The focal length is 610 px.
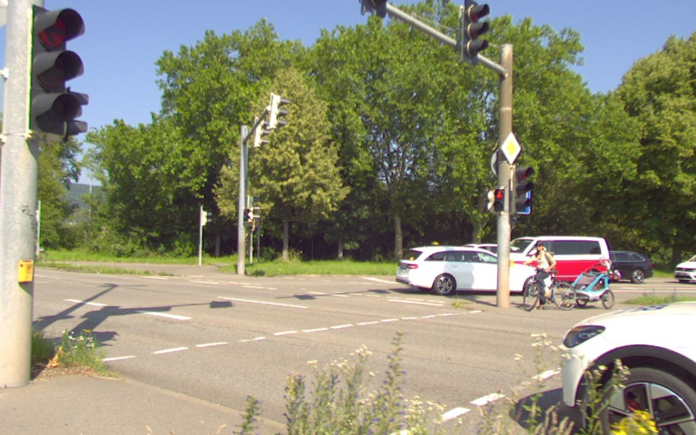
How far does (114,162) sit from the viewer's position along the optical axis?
4427 centimetres

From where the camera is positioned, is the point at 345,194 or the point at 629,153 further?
the point at 629,153

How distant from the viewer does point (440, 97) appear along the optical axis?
3865 centimetres

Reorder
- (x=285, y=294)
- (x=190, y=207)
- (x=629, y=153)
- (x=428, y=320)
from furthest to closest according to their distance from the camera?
(x=190, y=207)
(x=629, y=153)
(x=285, y=294)
(x=428, y=320)

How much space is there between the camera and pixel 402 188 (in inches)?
1696

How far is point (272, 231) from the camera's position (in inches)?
1771

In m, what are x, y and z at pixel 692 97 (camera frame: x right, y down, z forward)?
(21.29, -7.26, 38.61)

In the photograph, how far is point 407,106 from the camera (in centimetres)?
3631

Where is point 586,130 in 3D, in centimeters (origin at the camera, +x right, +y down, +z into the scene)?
(1545, -547, 4012)

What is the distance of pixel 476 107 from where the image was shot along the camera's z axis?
3844 cm

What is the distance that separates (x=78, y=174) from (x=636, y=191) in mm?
64940

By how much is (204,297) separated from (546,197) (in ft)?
128

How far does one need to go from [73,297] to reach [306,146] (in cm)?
1687

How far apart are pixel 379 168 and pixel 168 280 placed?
25664mm

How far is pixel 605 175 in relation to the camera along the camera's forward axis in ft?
136

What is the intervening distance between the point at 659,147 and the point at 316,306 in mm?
30469

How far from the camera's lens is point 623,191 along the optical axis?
40.5 meters

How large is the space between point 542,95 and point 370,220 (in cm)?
1437

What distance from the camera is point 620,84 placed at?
4194 cm

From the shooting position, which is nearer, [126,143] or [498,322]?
[498,322]

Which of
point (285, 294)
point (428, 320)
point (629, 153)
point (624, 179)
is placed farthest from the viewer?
point (624, 179)

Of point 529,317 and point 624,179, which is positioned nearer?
point 529,317

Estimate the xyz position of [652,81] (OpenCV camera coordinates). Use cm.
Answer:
(1975, -858, 4036)
